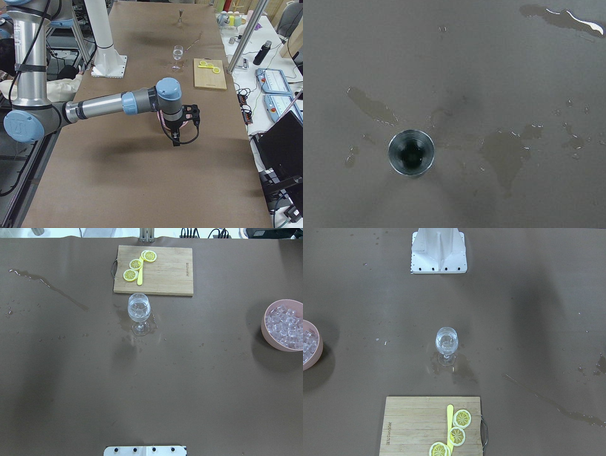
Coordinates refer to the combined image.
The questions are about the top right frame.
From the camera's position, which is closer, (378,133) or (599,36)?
(378,133)

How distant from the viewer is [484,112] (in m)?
0.487

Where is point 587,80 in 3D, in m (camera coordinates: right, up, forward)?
(0.197, 0.050, 0.516)

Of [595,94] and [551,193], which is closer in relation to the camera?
[551,193]

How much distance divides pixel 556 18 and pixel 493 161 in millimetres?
244

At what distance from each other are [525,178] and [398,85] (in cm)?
21.6

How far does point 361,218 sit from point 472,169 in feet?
0.510

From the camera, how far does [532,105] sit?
0.498m

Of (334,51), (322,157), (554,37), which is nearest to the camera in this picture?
(322,157)

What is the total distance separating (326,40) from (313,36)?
0.062 ft

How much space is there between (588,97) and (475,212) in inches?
9.14

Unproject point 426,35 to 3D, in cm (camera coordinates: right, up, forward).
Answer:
(-4.2, 11.6, 50.4)

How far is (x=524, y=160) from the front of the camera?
18.83 inches

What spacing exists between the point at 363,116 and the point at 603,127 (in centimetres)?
34.0

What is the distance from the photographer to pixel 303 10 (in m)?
0.492

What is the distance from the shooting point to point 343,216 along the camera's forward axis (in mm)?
437

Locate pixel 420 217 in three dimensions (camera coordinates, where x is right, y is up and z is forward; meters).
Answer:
(-0.044, -0.132, 0.447)

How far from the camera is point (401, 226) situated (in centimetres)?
44.2

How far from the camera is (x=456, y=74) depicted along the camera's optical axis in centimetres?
49.6

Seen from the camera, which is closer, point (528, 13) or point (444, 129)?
point (444, 129)

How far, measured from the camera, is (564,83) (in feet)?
1.674

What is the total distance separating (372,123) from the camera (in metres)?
0.467

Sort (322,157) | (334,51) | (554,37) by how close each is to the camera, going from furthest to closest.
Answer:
(554,37)
(334,51)
(322,157)
